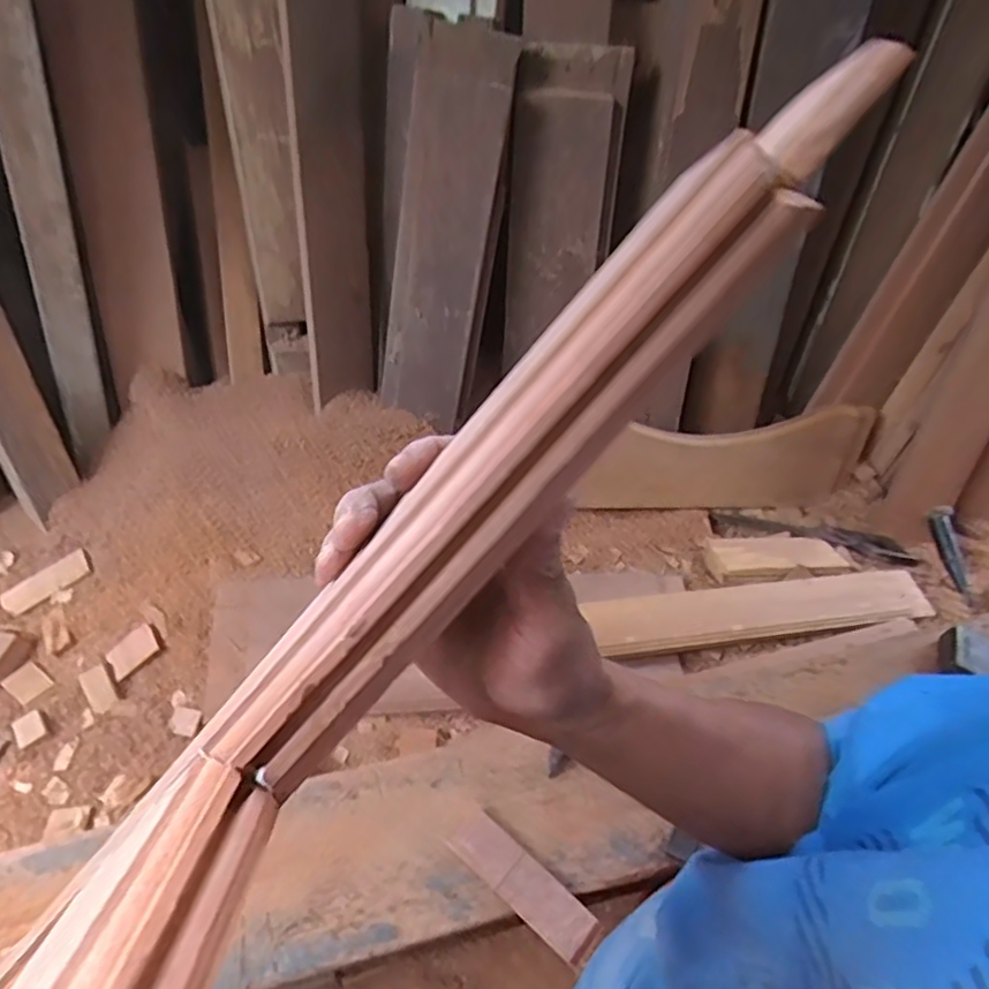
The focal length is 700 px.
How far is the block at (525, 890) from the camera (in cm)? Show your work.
Endpoints: (460, 821), (592, 952)
Real span ≈ 18.2 cm
Apparent span = √((592 − 460)² + (952 − 821)²) = 186 px
Distance from the camera = focal length × real span ÷ apparent span = 700 × 18.2 ÷ 186 = 68.5 cm
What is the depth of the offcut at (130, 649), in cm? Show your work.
Endpoints: (111, 669), (157, 632)
Real span ≈ 8.4 cm
Apparent span = √((157 − 111)² + (669 − 632)²) = 59 px
Distance from the camera = focal length × real span ÷ apparent span = 700 × 8.4 ÷ 59 = 99.7 cm
